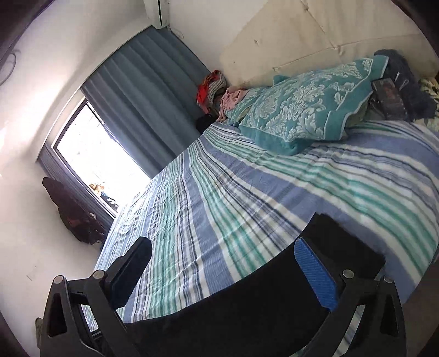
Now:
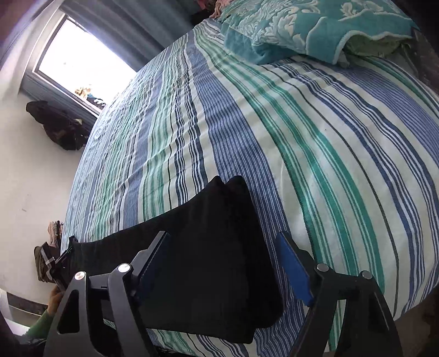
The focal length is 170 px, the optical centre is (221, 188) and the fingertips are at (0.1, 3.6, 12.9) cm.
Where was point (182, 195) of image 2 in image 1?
[281, 244]
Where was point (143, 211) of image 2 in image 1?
[239, 272]
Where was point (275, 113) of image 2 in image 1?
[322, 180]
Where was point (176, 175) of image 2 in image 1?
[268, 235]
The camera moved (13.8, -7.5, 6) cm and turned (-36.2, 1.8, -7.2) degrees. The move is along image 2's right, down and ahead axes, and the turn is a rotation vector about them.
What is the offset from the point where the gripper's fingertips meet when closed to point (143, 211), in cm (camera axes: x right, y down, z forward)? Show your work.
Match in image 1: (239, 272)
Lens distortion: too large to triangulate
Estimated depth ~ 24.6 cm
Right of the camera ~ -12.4 cm
Down from the camera ~ 3.6 cm
From the fingertips = (right, down, depth) - fingertips = (-12.4, 3.6, 24.6) - (0.1, 3.6, 12.9) = (-12.5, 0.0, 11.7) cm
Is that point where the fingertips would close? no
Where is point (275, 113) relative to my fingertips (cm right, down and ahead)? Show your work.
Match in image 1: (322, 180)
Lens distortion: too large to triangulate
Estimated depth ~ 18.0 cm
Right of the camera ~ 6.4 cm
Down from the camera ~ -9.0 cm
From the fingertips = (right, down, depth) - fingertips = (6.4, -9.0, 18.0) - (0.1, 3.6, 12.9) = (6.3, -12.6, 5.1) cm
Is that point where the fingertips would close? no
